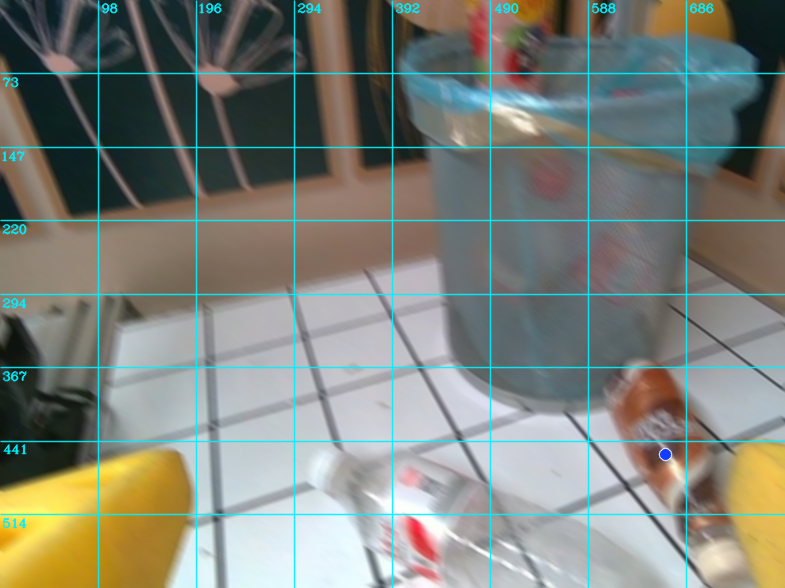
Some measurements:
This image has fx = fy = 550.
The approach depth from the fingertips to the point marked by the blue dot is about 23 cm.
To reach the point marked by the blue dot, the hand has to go right.
